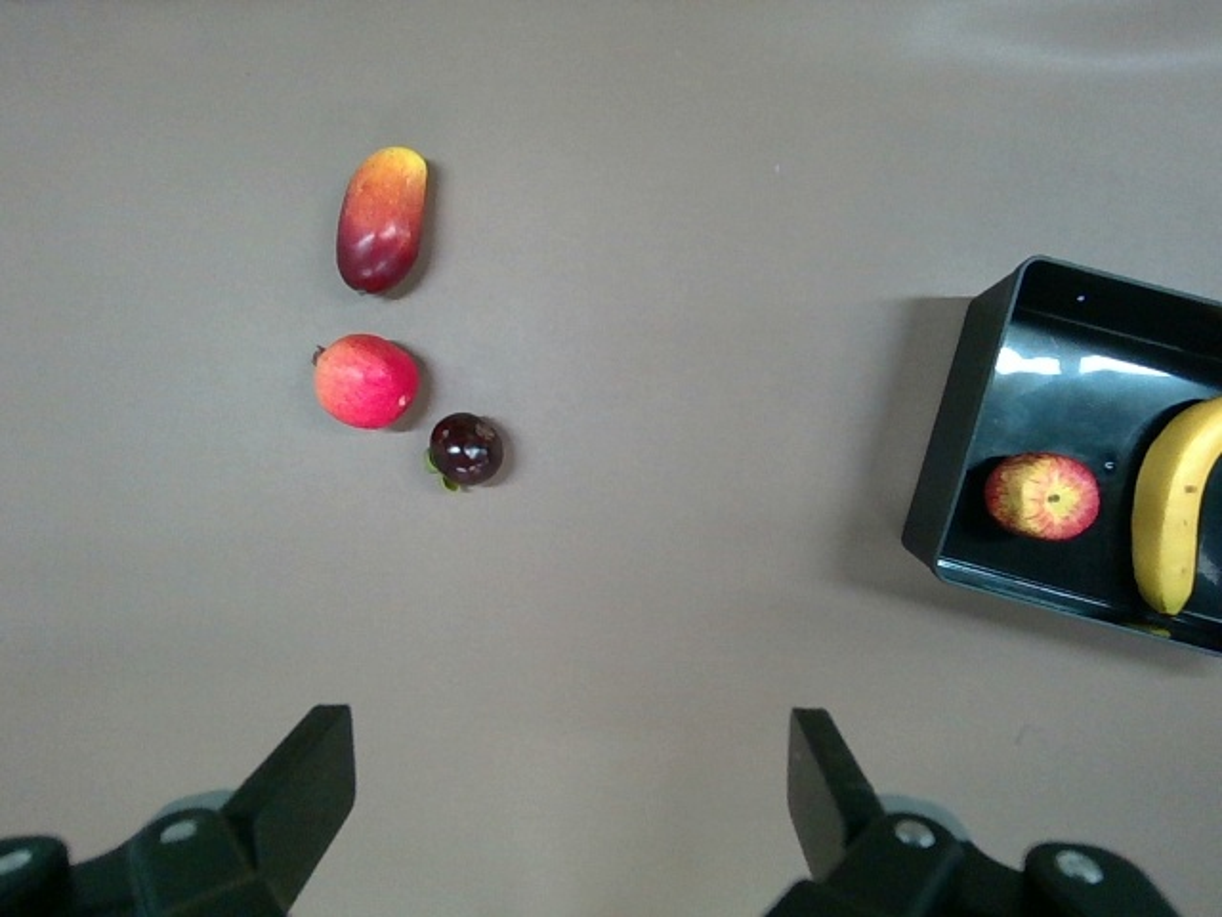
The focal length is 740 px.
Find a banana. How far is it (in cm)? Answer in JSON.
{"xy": [1177, 507], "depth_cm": 58.1}
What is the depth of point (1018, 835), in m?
0.641
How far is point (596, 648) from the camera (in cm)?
65.0
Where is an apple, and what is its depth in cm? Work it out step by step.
Location: (1039, 495)
Opposite edges: (1036, 537), (1048, 454)
Size in pixels = √((1048 − 1036)² + (537 − 454)²) = 84 px
Real size ≈ 6.5 cm
Depth = focal length × real size / size in pixels = 740 × 6.5 / 84 = 57.3 cm
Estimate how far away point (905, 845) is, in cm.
10.2
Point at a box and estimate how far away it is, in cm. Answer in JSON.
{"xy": [953, 480], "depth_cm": 53.7}
